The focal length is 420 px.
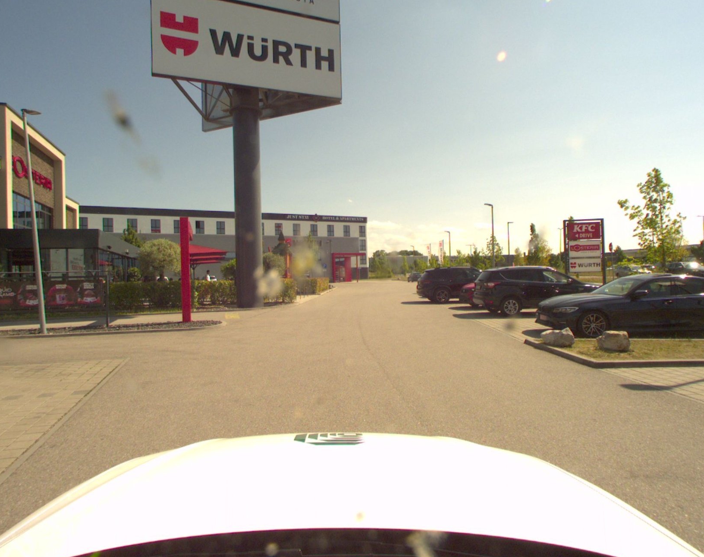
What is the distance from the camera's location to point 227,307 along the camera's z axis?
1945 cm

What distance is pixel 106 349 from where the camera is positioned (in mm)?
8573

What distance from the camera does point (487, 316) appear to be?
14702 millimetres

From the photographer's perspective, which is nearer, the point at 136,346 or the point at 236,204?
the point at 136,346

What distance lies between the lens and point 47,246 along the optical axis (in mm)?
18635

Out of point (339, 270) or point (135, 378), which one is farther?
point (339, 270)

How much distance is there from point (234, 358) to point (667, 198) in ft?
65.6

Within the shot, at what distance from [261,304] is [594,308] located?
42.3 feet

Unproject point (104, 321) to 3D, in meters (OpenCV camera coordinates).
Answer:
(-8.73, 1.49, 14.09)

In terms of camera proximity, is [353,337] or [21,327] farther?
[21,327]

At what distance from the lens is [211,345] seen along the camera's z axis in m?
8.96

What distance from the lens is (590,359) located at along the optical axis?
7.24m

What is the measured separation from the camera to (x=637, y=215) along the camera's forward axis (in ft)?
64.4

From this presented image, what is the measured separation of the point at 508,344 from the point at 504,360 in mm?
1869

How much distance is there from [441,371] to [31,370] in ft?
22.2

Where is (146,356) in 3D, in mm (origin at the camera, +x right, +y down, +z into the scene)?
(-3981, 1491, 7813)

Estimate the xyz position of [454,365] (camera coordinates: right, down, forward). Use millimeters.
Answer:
(1661, 1411, 7066)

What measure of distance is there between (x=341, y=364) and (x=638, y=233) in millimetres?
17663

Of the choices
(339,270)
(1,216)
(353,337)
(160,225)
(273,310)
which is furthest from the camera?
(160,225)

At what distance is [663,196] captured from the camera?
62.4ft

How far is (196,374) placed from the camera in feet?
21.1

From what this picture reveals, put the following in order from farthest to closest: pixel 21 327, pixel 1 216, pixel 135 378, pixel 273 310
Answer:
pixel 1 216 → pixel 273 310 → pixel 21 327 → pixel 135 378

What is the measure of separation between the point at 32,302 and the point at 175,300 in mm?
6402
